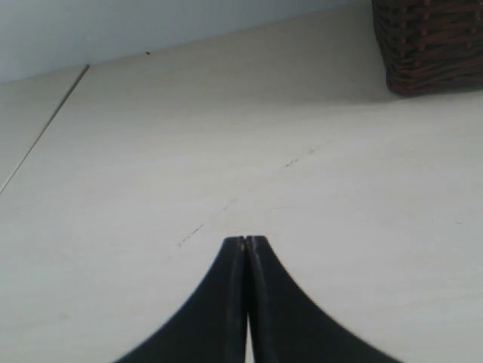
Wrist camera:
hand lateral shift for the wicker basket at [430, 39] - right 176 millimeters
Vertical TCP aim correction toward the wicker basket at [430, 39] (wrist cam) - up
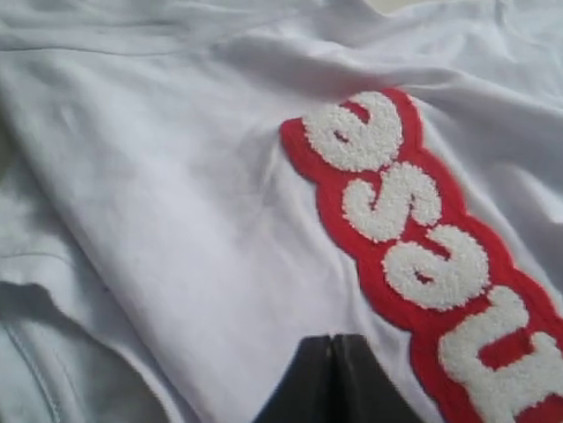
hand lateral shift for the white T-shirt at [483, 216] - right 71 millimeters
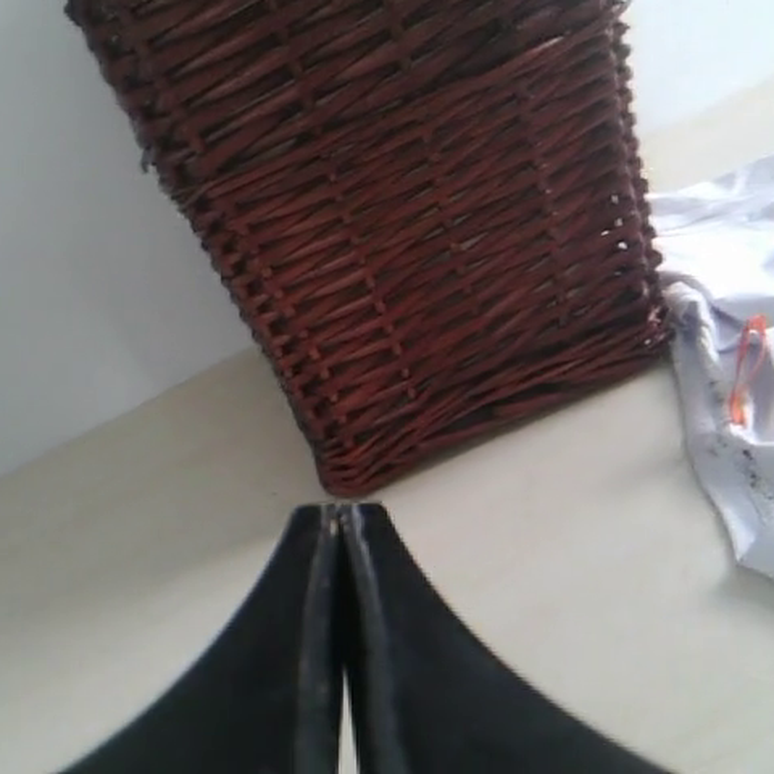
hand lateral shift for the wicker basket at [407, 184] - right 37 millimeters
